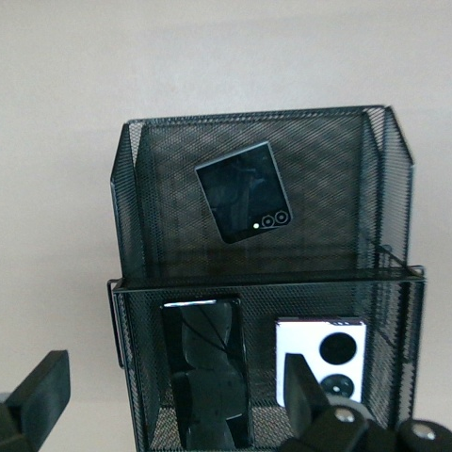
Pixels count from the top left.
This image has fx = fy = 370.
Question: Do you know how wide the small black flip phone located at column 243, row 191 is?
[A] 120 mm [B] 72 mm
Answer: B

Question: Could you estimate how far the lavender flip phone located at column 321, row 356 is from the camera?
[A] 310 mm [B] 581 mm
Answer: A

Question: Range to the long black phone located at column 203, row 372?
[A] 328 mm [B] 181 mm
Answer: A

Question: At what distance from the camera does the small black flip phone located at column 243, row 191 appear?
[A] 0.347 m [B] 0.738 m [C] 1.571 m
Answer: A

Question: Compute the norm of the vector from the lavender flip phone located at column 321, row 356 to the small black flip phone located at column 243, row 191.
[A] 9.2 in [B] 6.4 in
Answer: B

